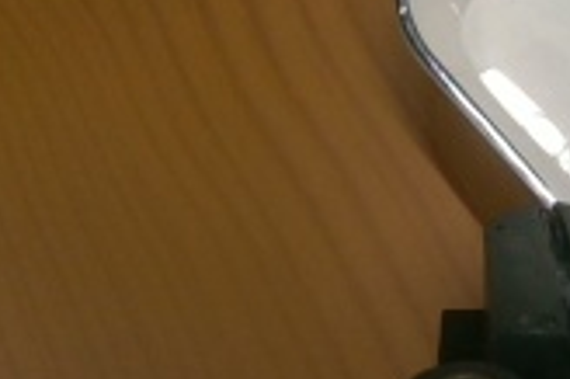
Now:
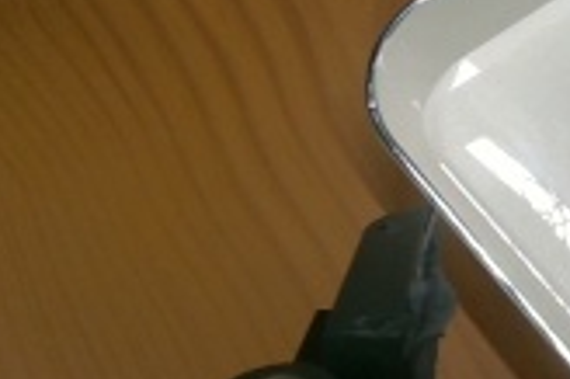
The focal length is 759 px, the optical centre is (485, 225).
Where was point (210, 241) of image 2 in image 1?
[207, 159]
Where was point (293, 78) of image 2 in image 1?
out of view
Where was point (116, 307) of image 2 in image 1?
[94, 234]
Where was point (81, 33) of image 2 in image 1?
out of view
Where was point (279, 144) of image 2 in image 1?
[292, 45]
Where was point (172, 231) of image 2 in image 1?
[162, 145]
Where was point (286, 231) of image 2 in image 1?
[299, 149]
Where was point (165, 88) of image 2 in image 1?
out of view
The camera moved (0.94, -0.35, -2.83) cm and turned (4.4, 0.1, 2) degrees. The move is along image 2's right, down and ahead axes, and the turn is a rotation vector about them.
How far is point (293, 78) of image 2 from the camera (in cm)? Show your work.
Match in image 1: out of view, so can't triangulate
Depth by eye ≈ 19.2 cm
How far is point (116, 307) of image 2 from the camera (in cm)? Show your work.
Match in image 1: (94, 234)
Lens distortion: small
Without the rotation = (94, 234) rotated by (-4.4, -0.1, -2) degrees = (92, 306)
Parallax in x = 92 - 116 = -24 px
Pixels from centre = 92 - 485 = -393 px
Depth = (focal length × move right - pixels from centre × move ahead) / parallax = (759 × 0.94 - (-393) × (-2.83)) / (-24) = (713.46 - 1112.19) / (-24) = -398.73 / (-24) = 16.6 cm
